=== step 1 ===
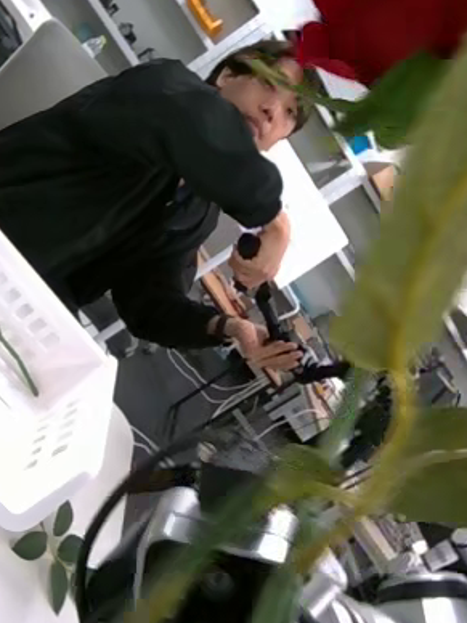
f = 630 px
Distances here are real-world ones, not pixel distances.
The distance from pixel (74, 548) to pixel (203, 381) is 3.76 meters.
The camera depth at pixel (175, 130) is 1.03 meters.
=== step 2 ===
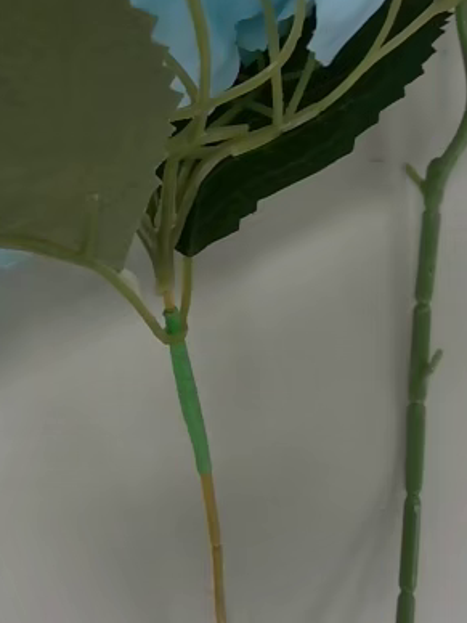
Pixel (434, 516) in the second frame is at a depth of 0.22 meters.
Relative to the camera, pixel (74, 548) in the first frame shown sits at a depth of 0.71 meters.
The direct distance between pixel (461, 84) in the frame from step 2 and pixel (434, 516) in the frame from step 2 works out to 0.15 meters.
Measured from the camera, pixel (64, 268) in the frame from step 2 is 0.17 meters away.
